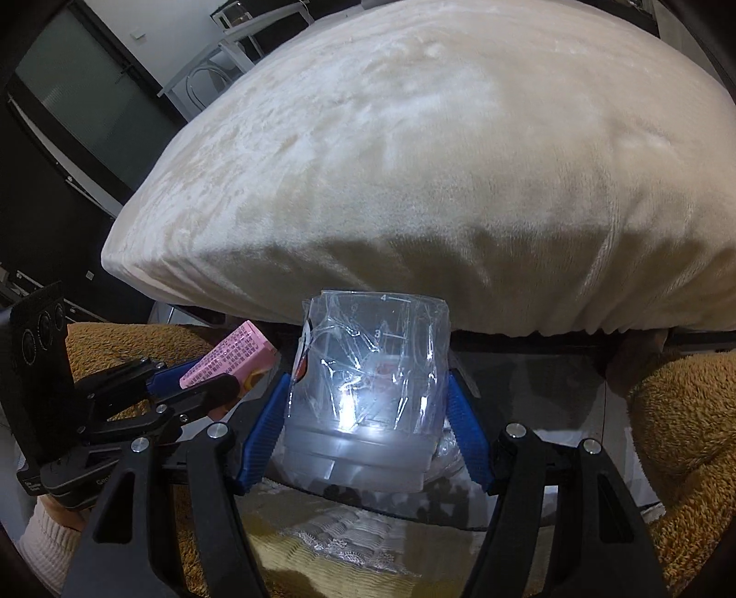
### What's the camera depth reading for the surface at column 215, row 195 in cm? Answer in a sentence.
It's about 23.3 centimetres away.

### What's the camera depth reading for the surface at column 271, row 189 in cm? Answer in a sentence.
It's about 19.3 centimetres away.

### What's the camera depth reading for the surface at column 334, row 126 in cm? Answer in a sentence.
It's about 19.2 centimetres away.

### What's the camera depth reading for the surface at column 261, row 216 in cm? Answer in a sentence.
It's about 19.2 centimetres away.

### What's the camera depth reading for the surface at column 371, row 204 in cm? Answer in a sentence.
It's about 15.6 centimetres away.

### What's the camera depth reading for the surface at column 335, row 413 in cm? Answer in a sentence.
It's about 8.5 centimetres away.

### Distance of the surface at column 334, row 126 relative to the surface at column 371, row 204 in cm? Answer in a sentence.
I'd say 9.6 centimetres.

